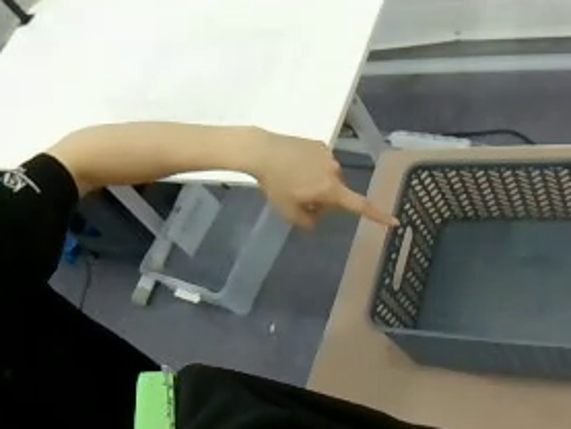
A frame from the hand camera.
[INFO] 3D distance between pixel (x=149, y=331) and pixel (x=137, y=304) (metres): 0.13
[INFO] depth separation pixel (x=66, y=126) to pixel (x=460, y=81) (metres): 0.73
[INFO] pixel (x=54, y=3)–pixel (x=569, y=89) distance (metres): 1.50
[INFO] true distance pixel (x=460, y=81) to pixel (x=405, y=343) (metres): 1.61
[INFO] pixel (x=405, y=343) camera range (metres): 0.84
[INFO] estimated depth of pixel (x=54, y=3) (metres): 1.93
